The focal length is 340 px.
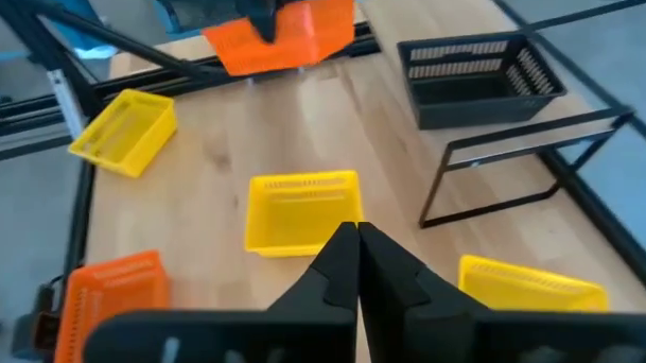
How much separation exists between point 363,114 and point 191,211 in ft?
1.131

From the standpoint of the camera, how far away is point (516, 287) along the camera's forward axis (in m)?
0.426

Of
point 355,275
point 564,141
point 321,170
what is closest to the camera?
point 355,275

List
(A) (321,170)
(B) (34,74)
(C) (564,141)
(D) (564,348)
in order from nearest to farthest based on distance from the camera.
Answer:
(D) (564,348) → (C) (564,141) → (A) (321,170) → (B) (34,74)

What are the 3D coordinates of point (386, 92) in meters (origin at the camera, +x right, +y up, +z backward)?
(0.123, 0.171, -0.663)

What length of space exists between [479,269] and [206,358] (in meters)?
0.446

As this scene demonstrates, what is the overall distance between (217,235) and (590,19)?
2736mm

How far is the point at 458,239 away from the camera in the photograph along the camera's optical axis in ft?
1.580

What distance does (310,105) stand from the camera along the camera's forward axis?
2.149 feet

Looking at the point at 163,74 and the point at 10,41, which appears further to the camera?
the point at 10,41

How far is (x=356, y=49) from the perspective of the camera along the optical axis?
0.730 m

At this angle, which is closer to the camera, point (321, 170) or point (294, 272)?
point (294, 272)

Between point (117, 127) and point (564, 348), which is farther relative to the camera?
point (117, 127)

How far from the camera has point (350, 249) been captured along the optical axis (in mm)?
84

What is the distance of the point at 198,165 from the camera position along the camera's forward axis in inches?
23.25

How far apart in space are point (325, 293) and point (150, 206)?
562mm

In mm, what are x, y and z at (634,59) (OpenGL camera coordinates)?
(1754, 683, -1943)

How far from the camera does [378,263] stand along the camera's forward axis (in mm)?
76

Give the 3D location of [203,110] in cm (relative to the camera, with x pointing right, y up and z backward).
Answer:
(-23.7, 13.9, -66.8)

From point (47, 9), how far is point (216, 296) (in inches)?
20.06

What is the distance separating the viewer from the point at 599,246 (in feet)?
1.521

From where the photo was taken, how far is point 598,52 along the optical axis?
200.1 centimetres

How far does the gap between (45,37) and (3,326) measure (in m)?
1.274
